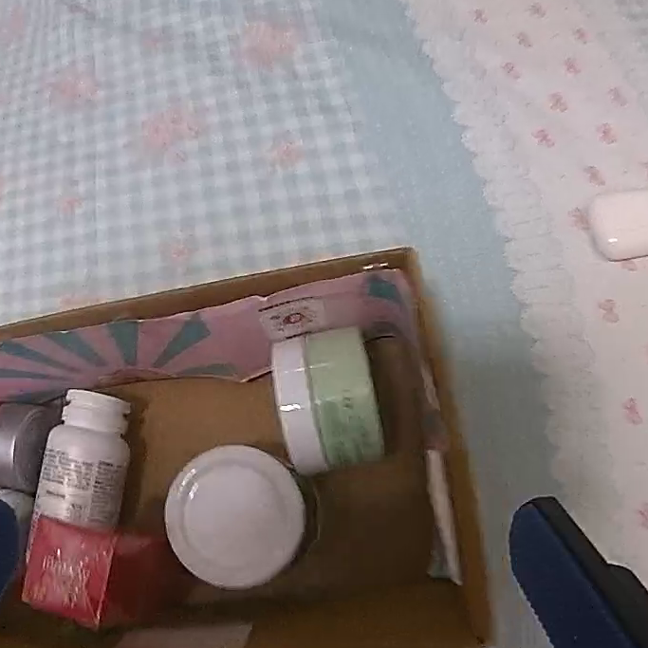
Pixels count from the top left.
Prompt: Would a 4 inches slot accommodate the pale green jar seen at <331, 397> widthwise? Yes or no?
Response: yes

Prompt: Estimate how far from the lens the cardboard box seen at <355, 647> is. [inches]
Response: Roughly 8.2 inches from the viewpoint.

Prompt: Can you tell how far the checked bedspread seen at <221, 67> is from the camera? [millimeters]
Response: That's 405 millimeters.

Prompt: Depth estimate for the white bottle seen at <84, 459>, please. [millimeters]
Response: Approximately 306 millimeters.

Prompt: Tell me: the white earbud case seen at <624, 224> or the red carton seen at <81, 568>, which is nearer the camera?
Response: the red carton

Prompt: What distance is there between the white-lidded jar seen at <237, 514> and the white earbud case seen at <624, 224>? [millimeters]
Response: About 274 millimeters.

